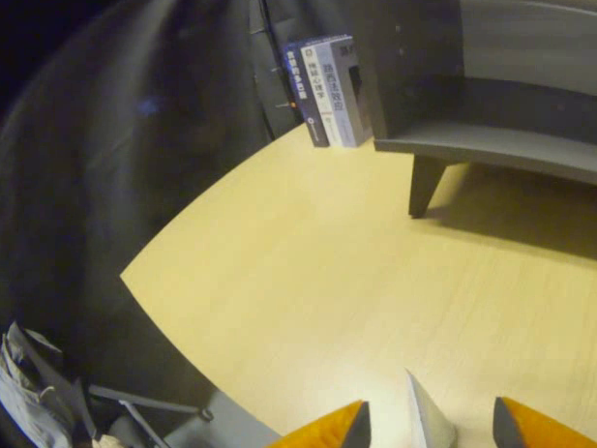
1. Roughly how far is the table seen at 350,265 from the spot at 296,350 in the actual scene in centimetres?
12.4
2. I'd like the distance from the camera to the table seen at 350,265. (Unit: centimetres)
35.1
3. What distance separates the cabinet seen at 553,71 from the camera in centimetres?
31.6
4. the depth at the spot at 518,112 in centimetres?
27.0
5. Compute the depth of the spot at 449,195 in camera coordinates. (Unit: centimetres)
38.2
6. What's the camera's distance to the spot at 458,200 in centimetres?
36.8
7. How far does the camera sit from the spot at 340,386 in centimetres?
24.5
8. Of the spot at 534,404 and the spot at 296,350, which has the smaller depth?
spot at 534,404
